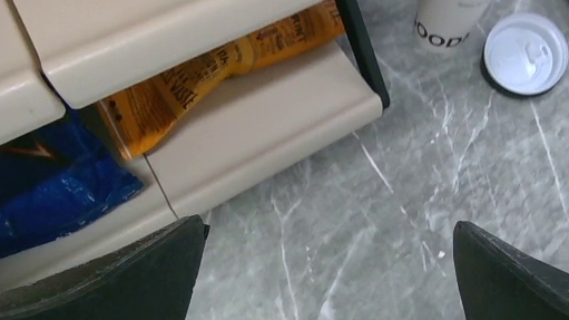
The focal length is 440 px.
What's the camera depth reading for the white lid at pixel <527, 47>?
Looks like 19.4 inches.

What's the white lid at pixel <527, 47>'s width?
3.6 inches

